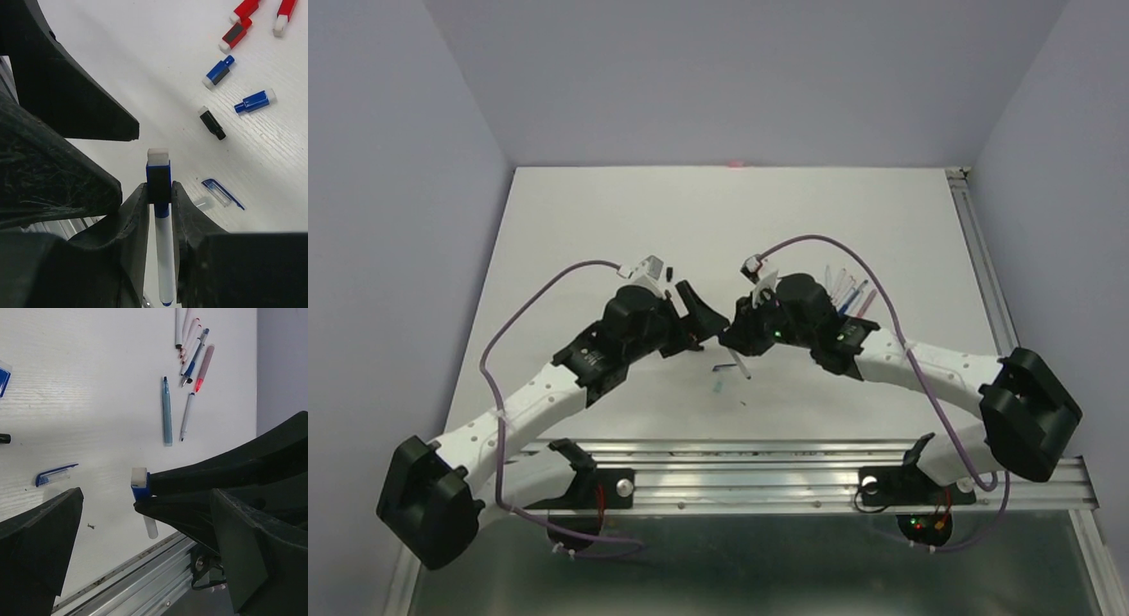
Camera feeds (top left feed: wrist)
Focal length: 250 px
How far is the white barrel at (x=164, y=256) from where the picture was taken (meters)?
0.160 meters
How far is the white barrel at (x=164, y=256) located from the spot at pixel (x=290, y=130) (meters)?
0.168 meters
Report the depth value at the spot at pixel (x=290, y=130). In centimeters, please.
23.3 centimeters
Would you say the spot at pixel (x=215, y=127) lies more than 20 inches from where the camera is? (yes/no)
no
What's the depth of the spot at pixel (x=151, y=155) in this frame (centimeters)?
14.0 centimeters
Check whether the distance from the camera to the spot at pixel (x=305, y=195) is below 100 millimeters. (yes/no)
no
